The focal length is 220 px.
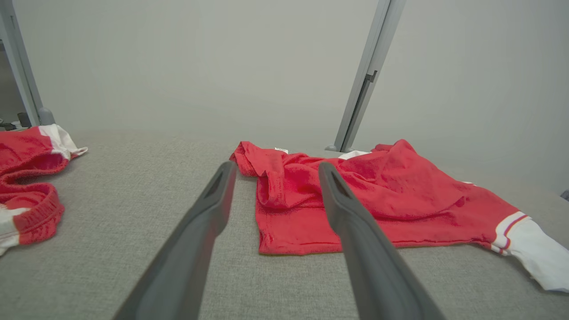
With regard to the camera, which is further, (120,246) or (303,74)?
(303,74)

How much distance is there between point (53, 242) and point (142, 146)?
0.194 meters

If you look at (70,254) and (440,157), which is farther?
(440,157)

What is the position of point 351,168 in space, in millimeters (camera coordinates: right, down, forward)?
(100, 20, 315)

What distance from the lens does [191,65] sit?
2.032 ft

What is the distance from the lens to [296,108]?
0.684 m

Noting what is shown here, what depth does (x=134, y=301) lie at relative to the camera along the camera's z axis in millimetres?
49

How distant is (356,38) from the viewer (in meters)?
0.587

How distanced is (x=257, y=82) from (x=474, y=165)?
839 millimetres

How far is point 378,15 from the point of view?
56.2 centimetres

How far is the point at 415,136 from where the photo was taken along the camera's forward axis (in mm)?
730

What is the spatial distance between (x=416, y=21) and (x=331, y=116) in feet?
1.111

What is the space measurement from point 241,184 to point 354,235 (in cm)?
23.8

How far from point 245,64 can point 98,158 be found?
0.439m

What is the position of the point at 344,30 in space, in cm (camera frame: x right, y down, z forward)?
(16.9, -33.8, 57.8)

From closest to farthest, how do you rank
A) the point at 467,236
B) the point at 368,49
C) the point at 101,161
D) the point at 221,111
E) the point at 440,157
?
the point at 467,236 → the point at 101,161 → the point at 368,49 → the point at 221,111 → the point at 440,157

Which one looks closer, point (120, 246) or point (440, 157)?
point (120, 246)

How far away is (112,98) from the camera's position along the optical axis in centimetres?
66.2

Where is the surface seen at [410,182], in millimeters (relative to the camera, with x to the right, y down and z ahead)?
(177, 39, 296)

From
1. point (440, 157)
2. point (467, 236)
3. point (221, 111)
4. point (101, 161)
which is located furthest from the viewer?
point (440, 157)

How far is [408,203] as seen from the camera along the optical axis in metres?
0.275

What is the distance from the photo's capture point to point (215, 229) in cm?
7.7
